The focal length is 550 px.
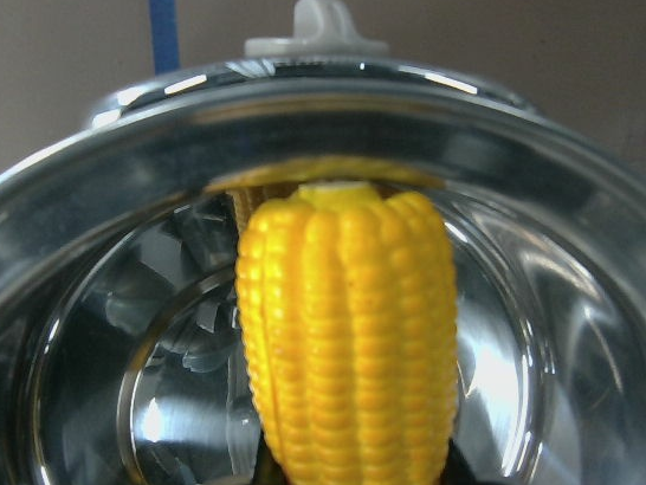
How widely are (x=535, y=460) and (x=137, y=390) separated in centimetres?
14.9

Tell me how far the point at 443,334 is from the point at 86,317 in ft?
0.41

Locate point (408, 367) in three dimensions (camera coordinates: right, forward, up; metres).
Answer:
(0.018, 0.114, -0.026)

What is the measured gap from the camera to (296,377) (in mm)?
115

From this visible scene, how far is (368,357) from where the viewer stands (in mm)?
111

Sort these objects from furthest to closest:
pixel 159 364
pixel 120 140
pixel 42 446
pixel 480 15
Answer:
pixel 480 15 → pixel 159 364 → pixel 42 446 → pixel 120 140

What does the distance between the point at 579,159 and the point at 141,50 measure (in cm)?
17.0

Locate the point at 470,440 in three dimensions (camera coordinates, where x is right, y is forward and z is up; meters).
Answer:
(0.058, 0.215, -0.078)

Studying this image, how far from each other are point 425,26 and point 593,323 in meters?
0.14

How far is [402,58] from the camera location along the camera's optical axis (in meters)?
0.23

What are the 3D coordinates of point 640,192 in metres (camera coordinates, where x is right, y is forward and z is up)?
(0.070, 0.121, 0.011)

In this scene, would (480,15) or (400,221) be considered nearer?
(400,221)

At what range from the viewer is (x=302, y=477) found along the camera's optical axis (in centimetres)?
12.1

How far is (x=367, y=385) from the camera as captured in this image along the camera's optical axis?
0.369 feet

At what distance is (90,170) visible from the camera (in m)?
0.10

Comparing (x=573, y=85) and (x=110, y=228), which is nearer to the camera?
(x=110, y=228)

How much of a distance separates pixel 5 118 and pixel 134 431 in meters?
0.13

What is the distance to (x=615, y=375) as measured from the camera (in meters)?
0.16

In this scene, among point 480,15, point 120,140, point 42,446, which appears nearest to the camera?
point 120,140

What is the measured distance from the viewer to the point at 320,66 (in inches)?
4.46

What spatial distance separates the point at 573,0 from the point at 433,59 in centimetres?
6.5

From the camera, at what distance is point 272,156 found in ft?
0.37

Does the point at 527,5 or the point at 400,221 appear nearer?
the point at 400,221
